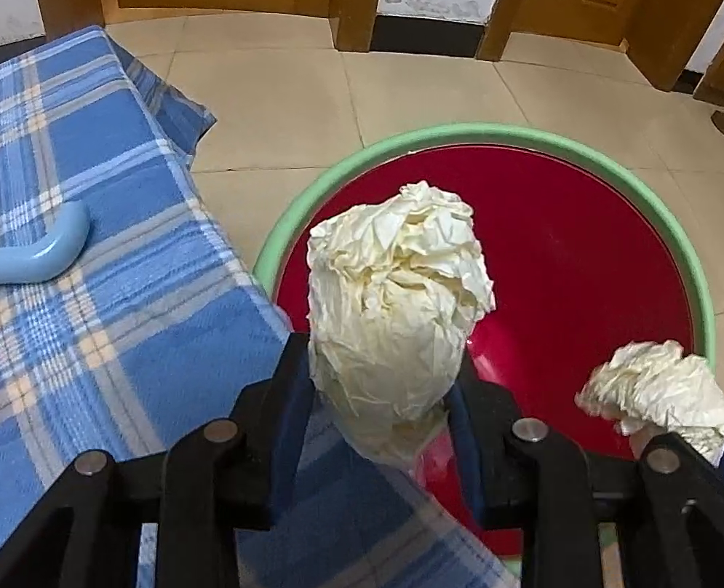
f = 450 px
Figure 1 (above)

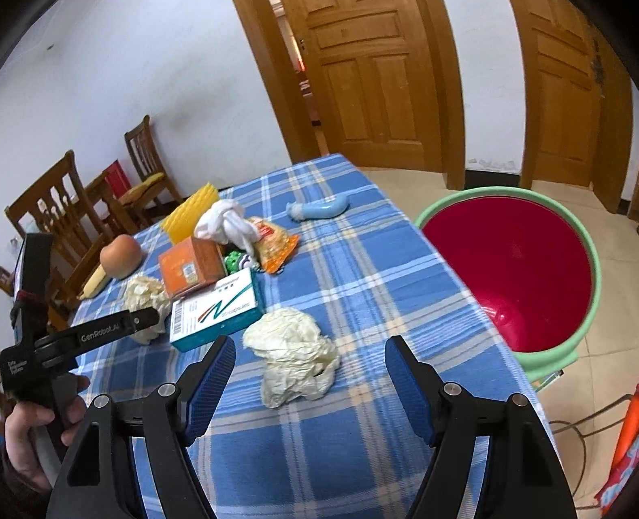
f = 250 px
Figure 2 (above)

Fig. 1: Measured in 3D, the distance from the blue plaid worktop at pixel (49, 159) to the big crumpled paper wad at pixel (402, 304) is 201 millimetres.
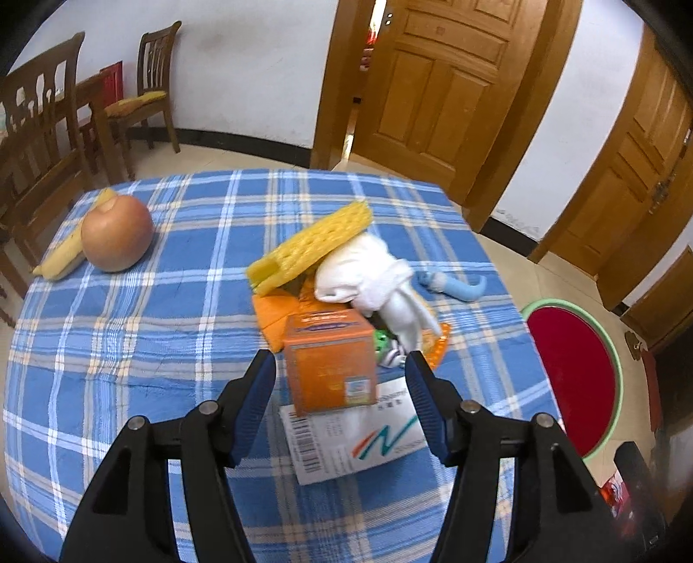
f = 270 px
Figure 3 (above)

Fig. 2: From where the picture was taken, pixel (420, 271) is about 195 millimetres away.
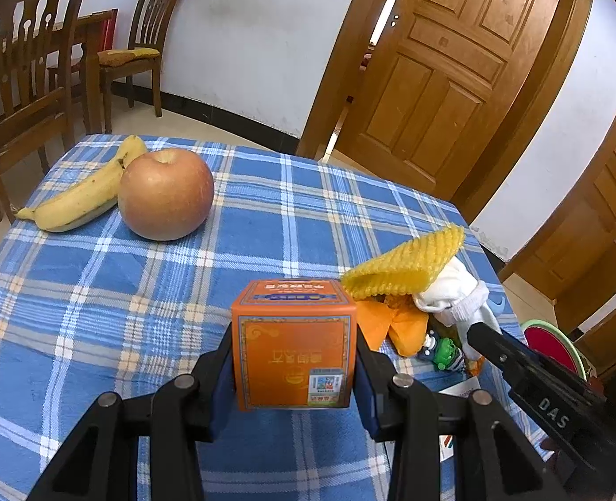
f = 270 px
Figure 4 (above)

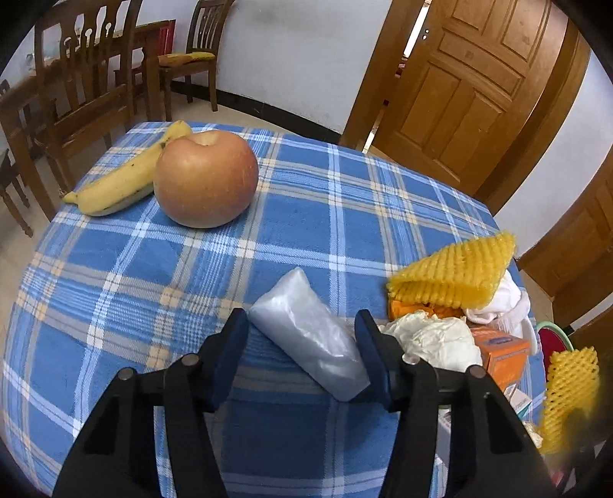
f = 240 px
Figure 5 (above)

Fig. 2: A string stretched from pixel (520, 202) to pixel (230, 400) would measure 397 millimetres.
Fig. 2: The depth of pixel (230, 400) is 150 millimetres.
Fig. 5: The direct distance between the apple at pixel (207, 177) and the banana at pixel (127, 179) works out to 81 millimetres.
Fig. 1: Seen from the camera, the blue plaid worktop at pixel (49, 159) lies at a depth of 181 millimetres.
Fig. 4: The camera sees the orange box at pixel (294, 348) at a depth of 89 millimetres.
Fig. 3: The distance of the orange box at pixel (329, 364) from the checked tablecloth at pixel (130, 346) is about 157 millimetres.
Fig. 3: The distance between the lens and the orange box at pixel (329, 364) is 123 millimetres.
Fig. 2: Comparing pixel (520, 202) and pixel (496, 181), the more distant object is pixel (496, 181).
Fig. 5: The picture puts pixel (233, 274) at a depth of 145 millimetres.
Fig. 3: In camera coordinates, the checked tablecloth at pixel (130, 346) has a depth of 150 millimetres.
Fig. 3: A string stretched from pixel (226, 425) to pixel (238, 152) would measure 1699 millimetres.
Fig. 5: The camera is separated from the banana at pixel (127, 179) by 134 millimetres.
